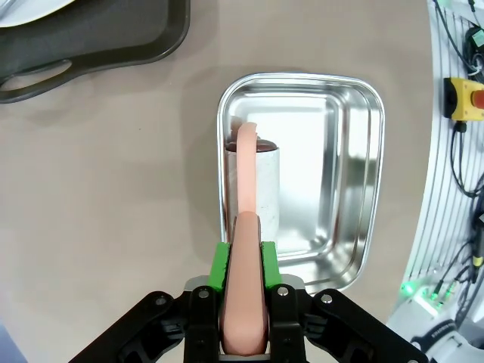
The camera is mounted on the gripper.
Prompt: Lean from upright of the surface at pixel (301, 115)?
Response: 87 degrees.

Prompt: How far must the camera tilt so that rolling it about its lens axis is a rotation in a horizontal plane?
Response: 18 degrees.

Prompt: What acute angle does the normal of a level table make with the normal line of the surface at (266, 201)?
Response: 21 degrees.

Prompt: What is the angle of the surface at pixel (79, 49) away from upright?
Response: 87 degrees.

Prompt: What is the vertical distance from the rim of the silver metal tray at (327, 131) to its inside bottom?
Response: 0.06 metres.

